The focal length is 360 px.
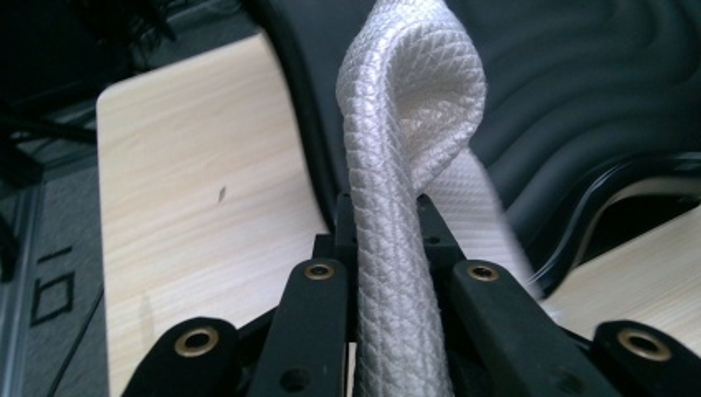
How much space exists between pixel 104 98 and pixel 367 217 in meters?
0.464

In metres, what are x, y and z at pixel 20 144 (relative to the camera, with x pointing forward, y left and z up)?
(1.286, 1.190, 0.196)

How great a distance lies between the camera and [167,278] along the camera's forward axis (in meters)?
0.290

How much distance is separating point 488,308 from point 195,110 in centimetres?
39.9

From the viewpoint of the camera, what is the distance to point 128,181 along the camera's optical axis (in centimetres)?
34.8

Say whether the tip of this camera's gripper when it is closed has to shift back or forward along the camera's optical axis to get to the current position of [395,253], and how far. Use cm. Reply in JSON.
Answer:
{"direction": "back", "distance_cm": 4.0}

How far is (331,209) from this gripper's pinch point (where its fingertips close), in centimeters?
4.4

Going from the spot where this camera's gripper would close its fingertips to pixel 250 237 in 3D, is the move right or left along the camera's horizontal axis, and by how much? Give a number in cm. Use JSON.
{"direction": "left", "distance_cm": 9.4}

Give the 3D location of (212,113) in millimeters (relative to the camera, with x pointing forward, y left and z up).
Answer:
(387, 149, 92)

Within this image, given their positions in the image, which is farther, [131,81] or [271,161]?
[131,81]

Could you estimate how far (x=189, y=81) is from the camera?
0.418 m

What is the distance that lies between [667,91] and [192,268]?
33.7 cm

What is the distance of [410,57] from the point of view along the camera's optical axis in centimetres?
9.3

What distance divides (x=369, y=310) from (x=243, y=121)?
0.342 meters

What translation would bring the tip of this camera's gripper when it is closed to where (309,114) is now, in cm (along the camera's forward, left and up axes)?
(4.8, 2.8, 4.5)

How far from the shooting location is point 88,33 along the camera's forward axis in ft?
3.978

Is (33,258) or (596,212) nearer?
(596,212)

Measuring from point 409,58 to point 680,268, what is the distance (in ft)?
0.950

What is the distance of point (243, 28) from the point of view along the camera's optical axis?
1.544 meters

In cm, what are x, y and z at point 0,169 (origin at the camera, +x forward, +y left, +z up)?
(110.1, 107.9, 9.1)

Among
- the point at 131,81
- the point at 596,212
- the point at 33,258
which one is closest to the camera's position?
the point at 596,212

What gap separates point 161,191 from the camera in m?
0.338

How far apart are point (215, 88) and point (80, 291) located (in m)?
0.894

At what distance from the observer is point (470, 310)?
0.064 m

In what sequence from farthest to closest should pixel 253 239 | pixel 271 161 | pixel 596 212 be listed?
1. pixel 271 161
2. pixel 253 239
3. pixel 596 212

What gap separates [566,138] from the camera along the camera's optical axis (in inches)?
7.20
